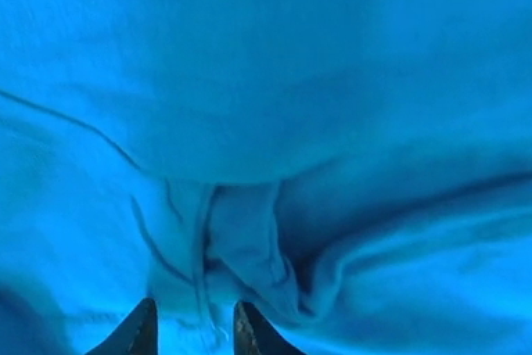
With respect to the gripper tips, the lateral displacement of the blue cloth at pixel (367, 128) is 3.3 cm to the right.
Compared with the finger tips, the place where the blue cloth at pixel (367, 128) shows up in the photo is higher.
